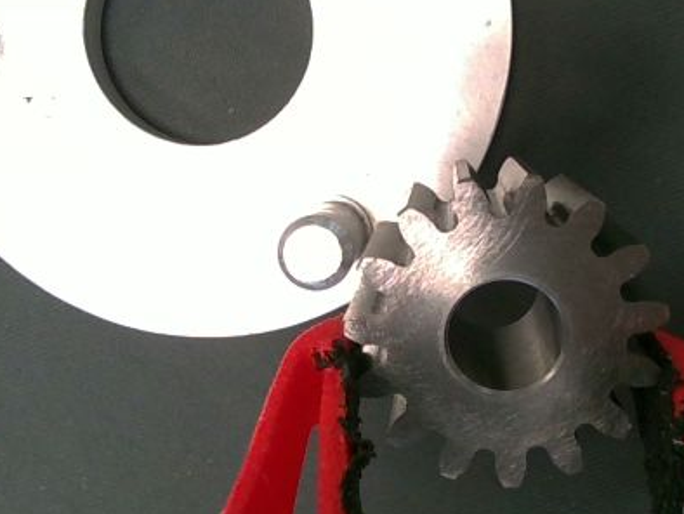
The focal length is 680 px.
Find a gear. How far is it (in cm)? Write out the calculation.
Position in the image: (509, 389)
Endpoints: (373, 235), (616, 403)
Size in pixels = √((616 − 373)² + (403 − 235)²) = 295 px
Real size ≈ 3.8 cm
Depth = focal length × real size ÷ size in pixels = 680 × 3.8 ÷ 295 = 8.8 cm
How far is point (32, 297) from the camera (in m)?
0.155
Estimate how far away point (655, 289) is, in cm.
15.5
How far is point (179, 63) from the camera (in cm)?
15.1
